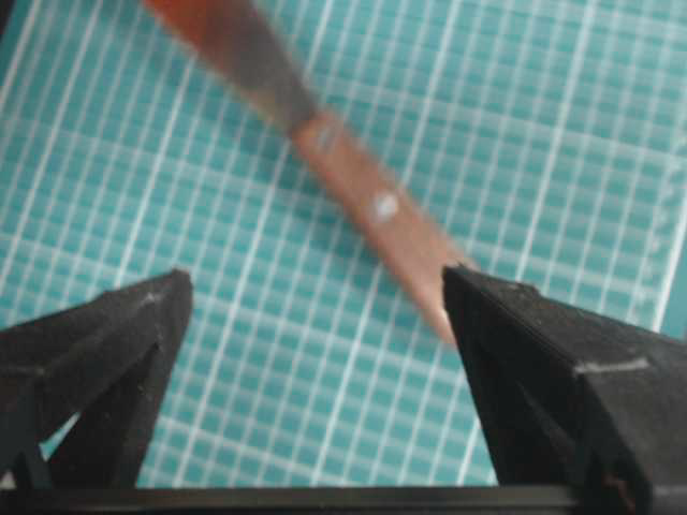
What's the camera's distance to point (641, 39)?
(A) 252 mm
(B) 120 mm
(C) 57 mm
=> A
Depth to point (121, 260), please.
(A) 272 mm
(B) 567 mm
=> A
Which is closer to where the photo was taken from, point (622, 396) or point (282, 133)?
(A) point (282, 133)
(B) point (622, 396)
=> B
